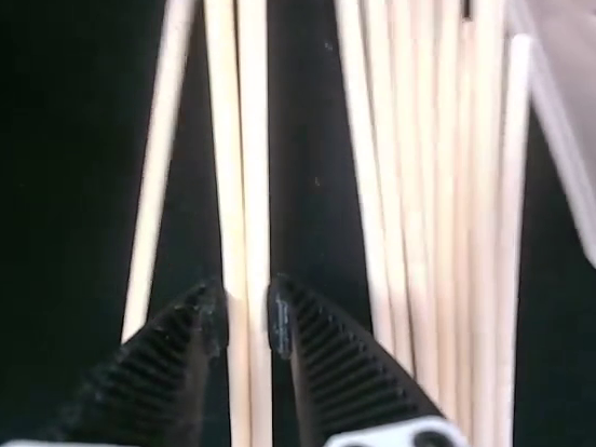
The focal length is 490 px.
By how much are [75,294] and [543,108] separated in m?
0.144

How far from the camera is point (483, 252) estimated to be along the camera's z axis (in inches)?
5.49

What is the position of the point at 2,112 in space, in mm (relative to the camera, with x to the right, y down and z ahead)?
(-77, -29, 126)

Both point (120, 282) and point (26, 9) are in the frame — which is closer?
point (26, 9)

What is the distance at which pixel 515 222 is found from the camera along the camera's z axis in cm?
14.1

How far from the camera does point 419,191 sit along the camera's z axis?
13.6cm

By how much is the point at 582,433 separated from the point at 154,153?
0.565 ft

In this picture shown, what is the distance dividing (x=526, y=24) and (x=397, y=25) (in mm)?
35

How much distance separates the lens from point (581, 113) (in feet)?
0.430

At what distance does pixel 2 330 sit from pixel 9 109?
0.215 ft

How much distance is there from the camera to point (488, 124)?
0.129 m

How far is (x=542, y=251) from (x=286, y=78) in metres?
0.093

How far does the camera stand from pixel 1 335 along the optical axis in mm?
144

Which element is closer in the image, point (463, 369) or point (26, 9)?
point (26, 9)

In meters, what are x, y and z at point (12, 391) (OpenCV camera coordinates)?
(-0.089, 0.052, 0.150)

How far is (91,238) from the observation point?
138mm

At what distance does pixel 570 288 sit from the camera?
157mm

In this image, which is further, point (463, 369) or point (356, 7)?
point (463, 369)

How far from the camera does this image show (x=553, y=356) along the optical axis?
0.164 m

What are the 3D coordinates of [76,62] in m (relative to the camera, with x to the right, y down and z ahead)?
(-0.057, -0.041, 0.124)

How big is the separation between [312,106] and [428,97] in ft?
0.099
